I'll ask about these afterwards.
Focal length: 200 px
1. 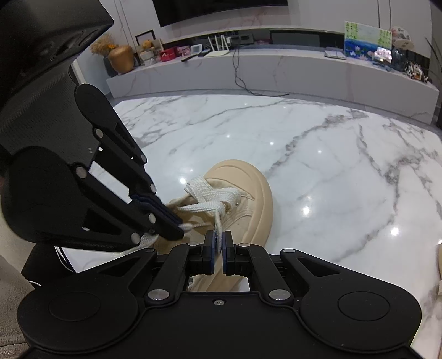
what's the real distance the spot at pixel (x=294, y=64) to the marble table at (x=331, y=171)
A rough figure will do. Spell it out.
one hundred thirty centimetres
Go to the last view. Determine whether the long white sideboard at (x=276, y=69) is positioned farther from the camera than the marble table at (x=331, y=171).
yes
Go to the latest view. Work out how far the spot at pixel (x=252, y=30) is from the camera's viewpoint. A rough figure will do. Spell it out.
one hundred thirty-seven centimetres
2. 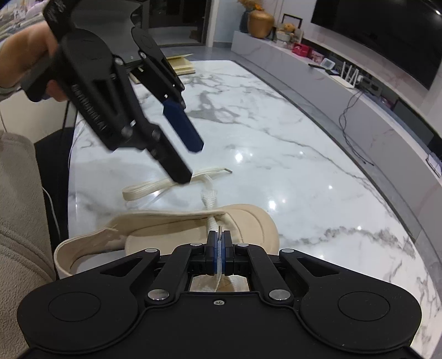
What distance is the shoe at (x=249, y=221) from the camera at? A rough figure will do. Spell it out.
twenty-two centimetres
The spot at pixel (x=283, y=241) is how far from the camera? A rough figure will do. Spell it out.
twenty-eight centimetres
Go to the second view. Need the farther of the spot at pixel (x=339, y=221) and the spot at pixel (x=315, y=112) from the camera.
the spot at pixel (x=315, y=112)
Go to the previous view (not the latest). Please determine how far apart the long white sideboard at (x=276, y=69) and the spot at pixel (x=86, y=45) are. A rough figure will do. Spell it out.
one hundred fifty-five centimetres
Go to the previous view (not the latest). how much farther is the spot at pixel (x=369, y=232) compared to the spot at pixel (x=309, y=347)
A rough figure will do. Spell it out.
nineteen centimetres
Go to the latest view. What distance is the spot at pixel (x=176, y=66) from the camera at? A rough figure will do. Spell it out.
fifty-nine centimetres
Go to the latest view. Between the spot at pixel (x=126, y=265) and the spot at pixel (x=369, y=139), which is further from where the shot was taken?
the spot at pixel (x=369, y=139)
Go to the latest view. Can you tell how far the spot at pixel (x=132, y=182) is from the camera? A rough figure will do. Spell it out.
thirty centimetres
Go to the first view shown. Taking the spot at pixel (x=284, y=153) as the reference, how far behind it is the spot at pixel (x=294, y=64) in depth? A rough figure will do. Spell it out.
eighty-eight centimetres
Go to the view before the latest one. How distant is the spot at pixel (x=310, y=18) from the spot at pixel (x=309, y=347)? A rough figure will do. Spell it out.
one hundred eighty centimetres
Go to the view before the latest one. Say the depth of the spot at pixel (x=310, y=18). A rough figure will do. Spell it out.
one hundred seven centimetres
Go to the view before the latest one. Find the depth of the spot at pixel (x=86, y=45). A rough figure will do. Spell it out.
eight centimetres
